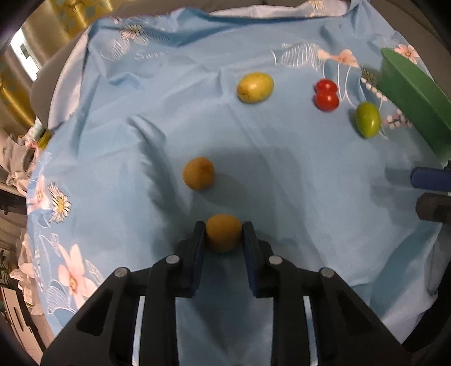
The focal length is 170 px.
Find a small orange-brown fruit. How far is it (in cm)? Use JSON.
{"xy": [223, 236], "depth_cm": 10.6}
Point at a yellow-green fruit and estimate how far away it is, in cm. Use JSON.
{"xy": [255, 87], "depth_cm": 16.1}
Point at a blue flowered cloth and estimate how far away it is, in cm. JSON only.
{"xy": [296, 174], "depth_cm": 14.0}
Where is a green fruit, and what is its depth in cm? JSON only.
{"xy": [367, 120], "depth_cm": 12.6}
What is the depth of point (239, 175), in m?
0.15
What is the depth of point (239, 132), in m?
0.17
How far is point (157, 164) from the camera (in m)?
0.15
